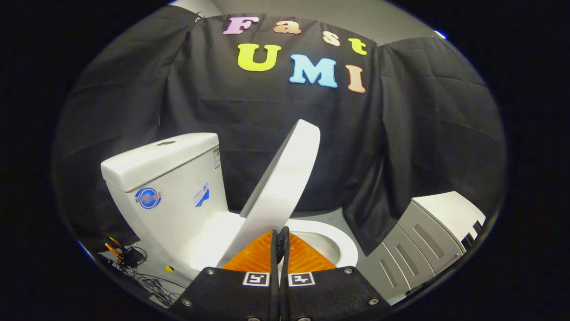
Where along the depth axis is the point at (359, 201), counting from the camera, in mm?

1253

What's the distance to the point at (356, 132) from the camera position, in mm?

1152

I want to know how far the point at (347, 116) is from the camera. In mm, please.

1111

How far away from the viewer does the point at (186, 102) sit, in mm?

840

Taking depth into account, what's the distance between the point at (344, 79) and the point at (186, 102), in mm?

1237

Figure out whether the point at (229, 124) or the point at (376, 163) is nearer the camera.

point at (229, 124)

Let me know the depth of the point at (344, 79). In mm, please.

1022

